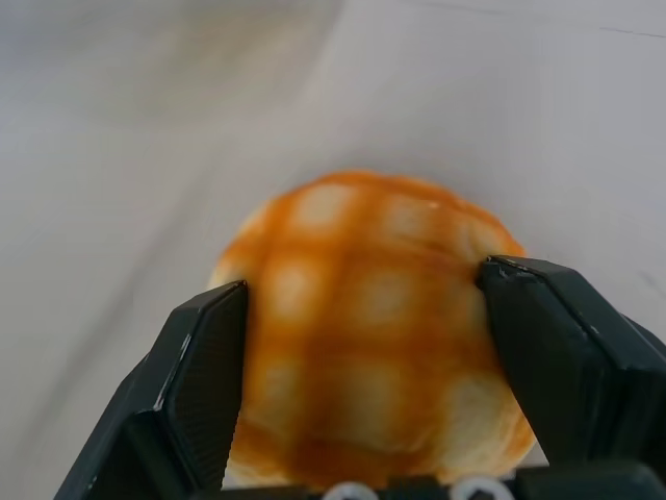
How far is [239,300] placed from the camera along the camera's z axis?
0.089 meters

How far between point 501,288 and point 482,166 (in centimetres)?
5.9

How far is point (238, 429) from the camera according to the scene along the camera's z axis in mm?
86

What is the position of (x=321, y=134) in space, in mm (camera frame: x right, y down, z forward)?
(-3, -40, 143)

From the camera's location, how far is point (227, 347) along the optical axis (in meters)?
0.081

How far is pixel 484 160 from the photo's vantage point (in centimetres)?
13.1

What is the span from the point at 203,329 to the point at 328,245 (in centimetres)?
3.3

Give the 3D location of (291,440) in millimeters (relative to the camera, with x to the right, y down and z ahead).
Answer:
(-7, 38, 82)

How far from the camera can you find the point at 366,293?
8.6cm

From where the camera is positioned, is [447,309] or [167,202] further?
[167,202]

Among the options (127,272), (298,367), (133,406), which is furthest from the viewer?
(127,272)

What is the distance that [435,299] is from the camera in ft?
0.287

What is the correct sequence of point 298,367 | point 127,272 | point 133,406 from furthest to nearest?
point 127,272 > point 298,367 > point 133,406

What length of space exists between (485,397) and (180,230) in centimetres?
10.0

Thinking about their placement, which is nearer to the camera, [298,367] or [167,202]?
[298,367]

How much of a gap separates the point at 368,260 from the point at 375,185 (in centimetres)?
2.1

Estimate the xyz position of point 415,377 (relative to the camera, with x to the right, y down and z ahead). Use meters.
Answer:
(0.017, 0.025, 0.081)

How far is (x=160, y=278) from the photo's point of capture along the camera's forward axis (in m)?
0.125

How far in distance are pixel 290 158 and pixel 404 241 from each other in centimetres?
6.3

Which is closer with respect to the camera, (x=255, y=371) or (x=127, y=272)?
(x=255, y=371)

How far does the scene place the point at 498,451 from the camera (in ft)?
0.276

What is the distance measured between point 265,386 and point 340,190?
4.8 cm

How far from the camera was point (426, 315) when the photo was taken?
0.281ft
